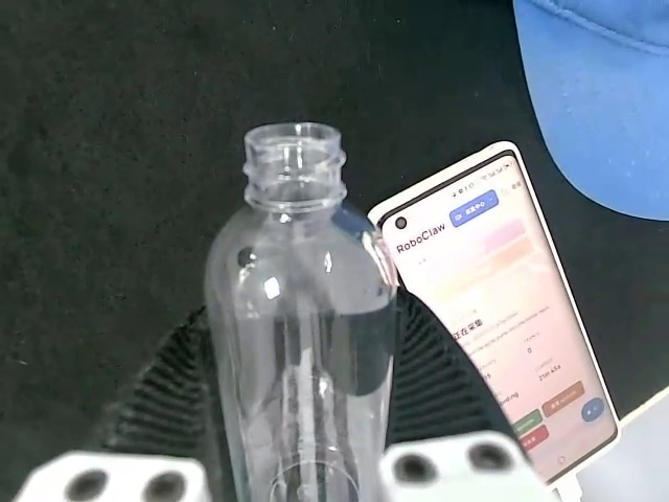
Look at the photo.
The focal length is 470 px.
dist pixel x=507, y=369 to the phone @ x=491, y=303? In centimeters, please.
3.2
Distance of the blue cap @ x=596, y=94 from the lens? In centimeters, please.
20.0
What's the depth of pixel x=497, y=392 in this frame? In centimeters, please.
21.5
Is the phone @ x=491, y=303 further back in the scene than pixel x=237, y=154? Reply YES or NO.
YES
How far away does pixel x=458, y=220 sit from the point where this was shot? In centimeters, please.
20.2
